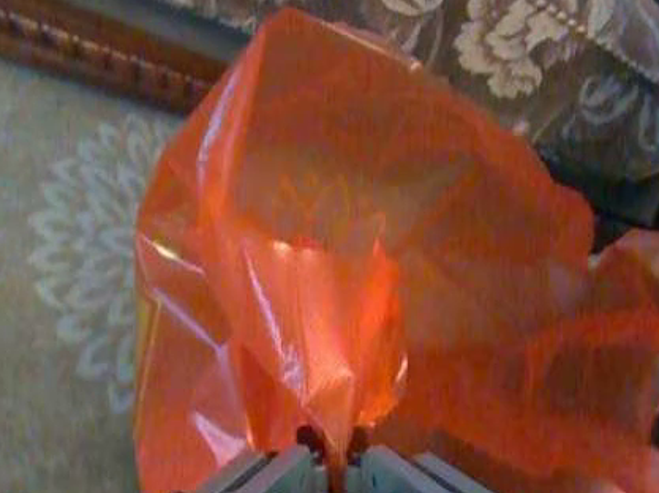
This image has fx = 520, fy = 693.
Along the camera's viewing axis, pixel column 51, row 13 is 0.693 meters out.
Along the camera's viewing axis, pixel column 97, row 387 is 0.656 meters out.
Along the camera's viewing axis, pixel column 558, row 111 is 0.898 meters out.
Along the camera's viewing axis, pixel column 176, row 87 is 0.805 meters out.
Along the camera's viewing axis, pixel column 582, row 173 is 1.007 meters out.
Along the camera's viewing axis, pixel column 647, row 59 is 0.933 meters out.
